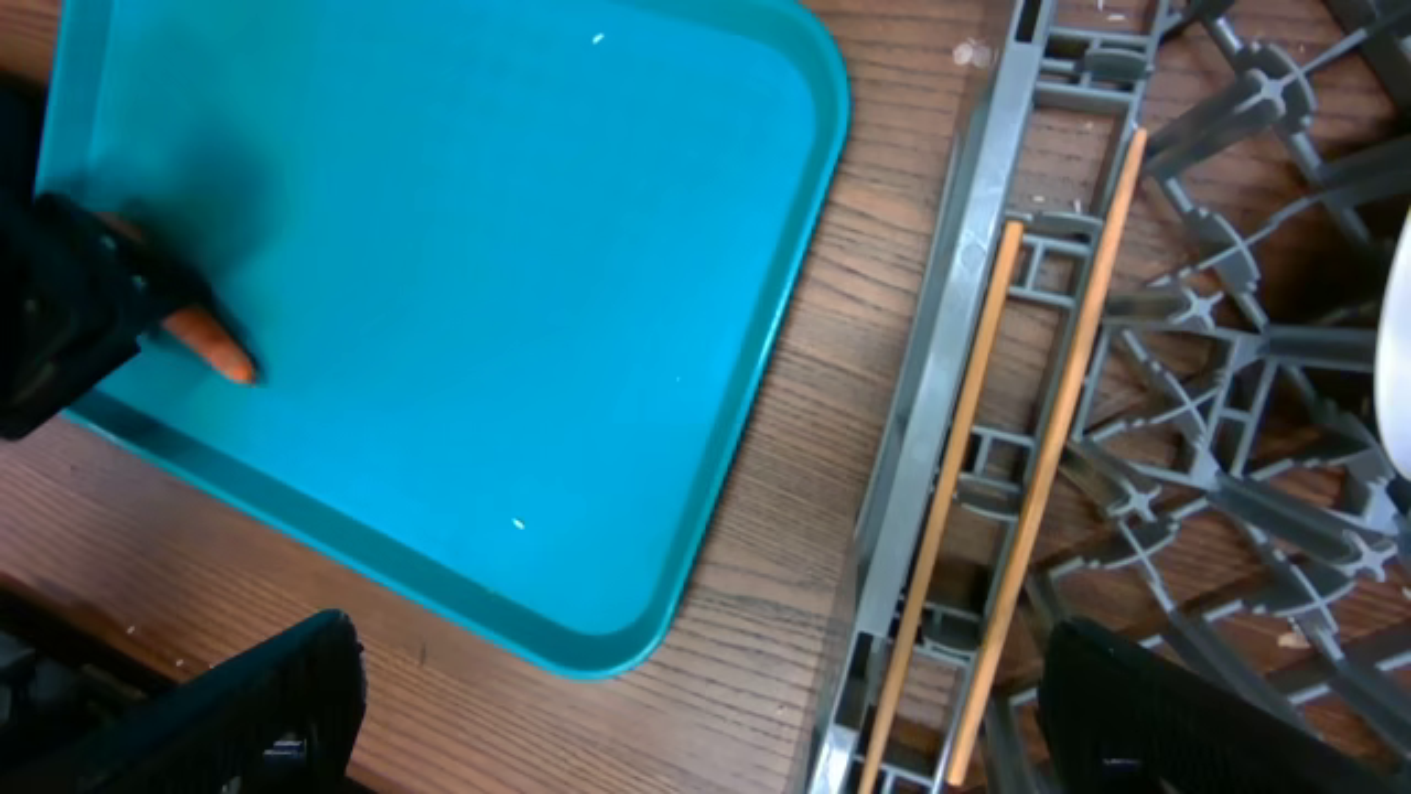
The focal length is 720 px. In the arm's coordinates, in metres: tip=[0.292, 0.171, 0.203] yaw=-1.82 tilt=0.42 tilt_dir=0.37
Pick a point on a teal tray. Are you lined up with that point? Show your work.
Teal tray: pixel (481, 190)
Where the gripper would land: (829, 434)
Error right in the picture ≈ -0.161 m
Error up in the picture ≈ 0.107 m
Picture right, in the arm's axes = (cos(yaw), sin(yaw)) = (cos(-1.82), sin(-1.82)) = (-0.247, -0.969)
Picture up, in the arm's axes = (-sin(yaw), cos(yaw)) = (0.969, -0.247)
Move = error right × picture right + error up × picture up = -0.161 × (-0.247, -0.969) + 0.107 × (0.969, -0.247) = (0.143, 0.130) m
New position = tip + move = (0.292, 0.171) + (0.143, 0.130) = (0.435, 0.301) m
Distance to move = √(0.143² + 0.130²) = 0.193 m
Lined up (within 0.02 m)? 0.193 ≥ 0.02, so no
